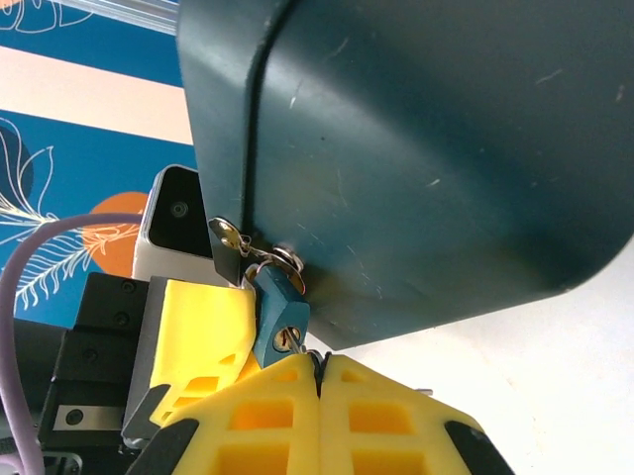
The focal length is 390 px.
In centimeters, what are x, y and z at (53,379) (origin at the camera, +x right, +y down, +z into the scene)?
(-10.1, 5.5, 14.9)

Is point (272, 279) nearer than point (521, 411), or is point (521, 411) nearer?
point (272, 279)

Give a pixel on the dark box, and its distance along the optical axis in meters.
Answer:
(426, 148), 0.053 meters

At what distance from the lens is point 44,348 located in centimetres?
20.3

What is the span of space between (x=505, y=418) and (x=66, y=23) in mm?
872

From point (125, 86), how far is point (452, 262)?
31.62 inches

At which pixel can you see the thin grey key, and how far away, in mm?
[293,339], 112 mm

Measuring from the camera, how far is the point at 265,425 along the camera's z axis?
0.07 metres

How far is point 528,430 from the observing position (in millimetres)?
162

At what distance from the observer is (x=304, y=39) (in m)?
0.05

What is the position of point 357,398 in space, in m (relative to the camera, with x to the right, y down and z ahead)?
(0.008, 0.030, 0.071)

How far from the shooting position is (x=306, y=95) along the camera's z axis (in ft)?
0.18

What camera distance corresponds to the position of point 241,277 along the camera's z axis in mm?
147

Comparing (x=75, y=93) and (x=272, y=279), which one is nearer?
(x=272, y=279)

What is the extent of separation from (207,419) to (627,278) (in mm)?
145

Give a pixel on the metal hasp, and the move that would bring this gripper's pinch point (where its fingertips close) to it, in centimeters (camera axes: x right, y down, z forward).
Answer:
(260,255), offset (-1.9, -2.8, 2.9)

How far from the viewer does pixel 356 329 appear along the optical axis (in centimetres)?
13.8

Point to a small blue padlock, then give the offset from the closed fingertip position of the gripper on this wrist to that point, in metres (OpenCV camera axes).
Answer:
(279, 317), offset (-0.011, -0.012, 0.013)

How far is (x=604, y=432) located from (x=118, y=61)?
2.763ft

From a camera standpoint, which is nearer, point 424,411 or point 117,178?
point 424,411

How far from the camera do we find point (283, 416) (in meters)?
0.07
